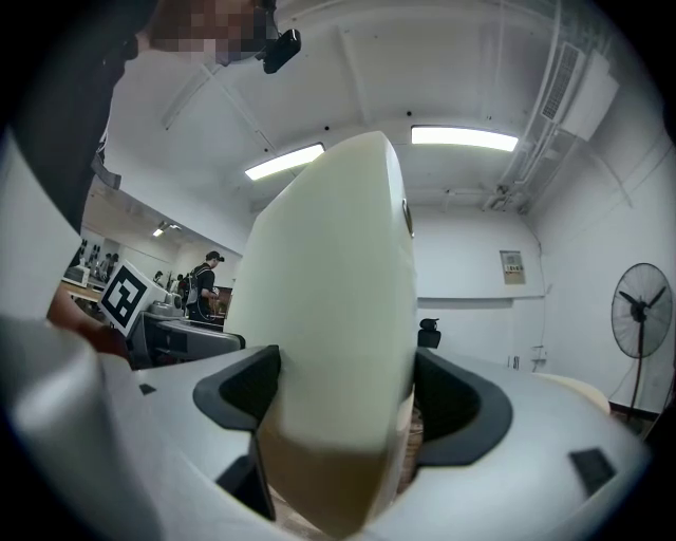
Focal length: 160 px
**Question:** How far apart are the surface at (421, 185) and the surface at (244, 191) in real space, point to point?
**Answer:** 3.40 meters

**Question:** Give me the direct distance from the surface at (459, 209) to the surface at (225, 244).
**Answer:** 4.32 meters

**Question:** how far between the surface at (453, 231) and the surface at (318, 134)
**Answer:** 2.47 meters

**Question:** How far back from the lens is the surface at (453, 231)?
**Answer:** 2.20 meters

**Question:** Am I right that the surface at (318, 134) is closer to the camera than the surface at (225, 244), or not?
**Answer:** yes

